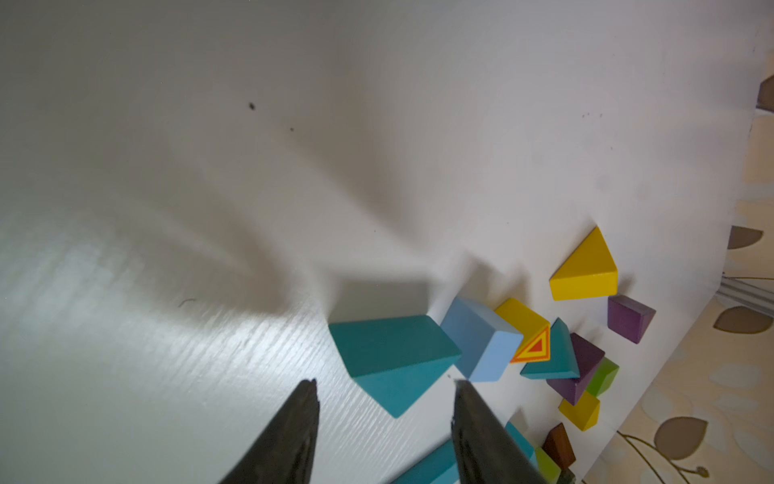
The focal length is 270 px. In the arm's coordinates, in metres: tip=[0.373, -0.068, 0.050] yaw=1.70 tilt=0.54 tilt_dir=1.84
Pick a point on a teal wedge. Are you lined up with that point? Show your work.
Teal wedge: at (394, 360)
Where the gripper would land: (375, 377)
Offset right in the image ≈ 0.010 m
Offset up in the image ≈ 0.000 m
Image right, in the arm's axes = (cos(yaw), sin(yaw)) = (cos(1.70), sin(1.70)) = (-0.129, 0.992)
Image up, in the arm's axes = (-sin(yaw), cos(yaw)) = (-0.992, -0.129)
Move = offset right * image right + offset up * image up = 0.010 * (-0.129, 0.992) + 0.000 * (-0.992, -0.129) = (-0.001, 0.010) m
Target = tip + move = (0.373, -0.068) + (-0.001, 0.010) = (0.372, -0.058) m
Length of the move = sqrt((-0.001)^2 + 0.010^2) = 0.010 m
Lined up (within 0.02 m)? 0.010 < 0.02, so yes
